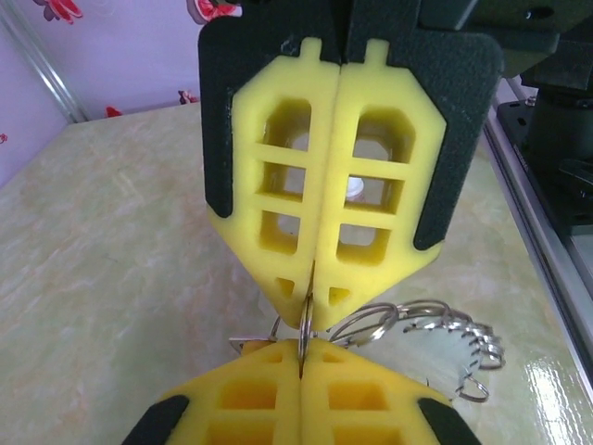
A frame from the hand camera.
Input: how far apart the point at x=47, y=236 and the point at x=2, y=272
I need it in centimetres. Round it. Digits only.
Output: 6
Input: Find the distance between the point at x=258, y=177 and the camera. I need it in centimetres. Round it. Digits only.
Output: 8
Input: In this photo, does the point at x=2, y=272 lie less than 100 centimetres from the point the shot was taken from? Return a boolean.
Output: True
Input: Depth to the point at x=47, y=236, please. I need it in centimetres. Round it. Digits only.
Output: 45
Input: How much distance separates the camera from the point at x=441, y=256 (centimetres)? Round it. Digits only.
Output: 30
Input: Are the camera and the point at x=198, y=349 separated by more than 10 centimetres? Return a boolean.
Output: True
